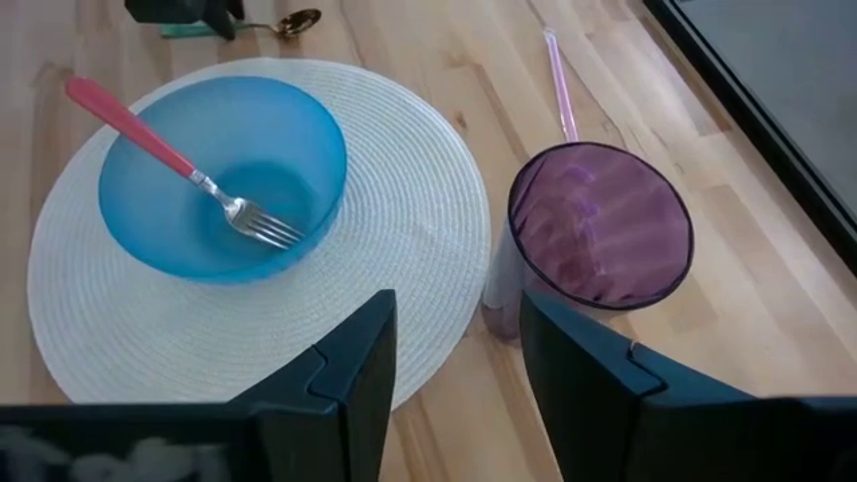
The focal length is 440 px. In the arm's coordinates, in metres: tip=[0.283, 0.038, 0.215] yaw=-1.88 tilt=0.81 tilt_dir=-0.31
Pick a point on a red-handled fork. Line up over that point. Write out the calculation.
Red-handled fork: pixel (147, 134)
Where the gripper would land: (442, 401)
Error right in the image ≈ -0.216 m
Error up in the image ≈ 0.176 m
Image right, in the arm's axes = (cos(yaw), sin(yaw)) = (cos(-1.88), sin(-1.88)) = (-0.304, -0.953)
Image up, in the arm's axes = (-sin(yaw), cos(yaw)) = (0.953, -0.304)
Move = error right * image right + error up * image up = -0.216 * (-0.304, -0.953) + 0.176 * (0.953, -0.304) = (0.233, 0.152) m
New position = tip + move = (0.283, 0.038) + (0.233, 0.152) = (0.516, 0.190) m
Length of the move = sqrt(0.233^2 + 0.152^2) = 0.278 m
Lined up to begin with (within 0.02 m)? 0.278 >= 0.02, so no
